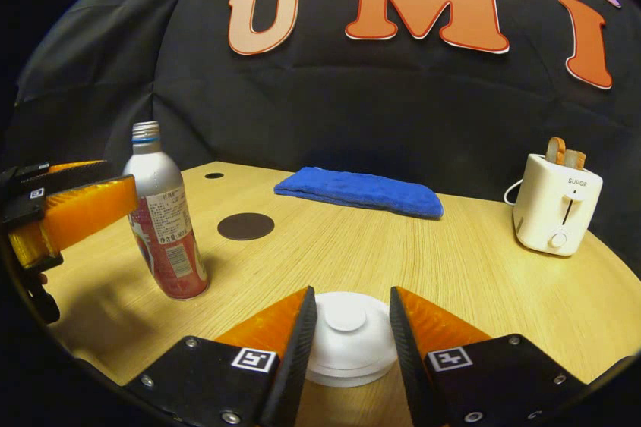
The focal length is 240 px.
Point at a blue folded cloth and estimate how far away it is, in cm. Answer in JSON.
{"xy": [359, 191], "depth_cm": 53.5}
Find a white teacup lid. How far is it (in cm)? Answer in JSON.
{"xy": [348, 340], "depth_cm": 11.6}
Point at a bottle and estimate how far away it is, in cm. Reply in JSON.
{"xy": [162, 219], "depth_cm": 16.3}
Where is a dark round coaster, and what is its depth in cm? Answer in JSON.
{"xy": [246, 225], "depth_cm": 39.0}
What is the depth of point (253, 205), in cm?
47.6
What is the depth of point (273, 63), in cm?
60.6
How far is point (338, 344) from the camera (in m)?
0.114
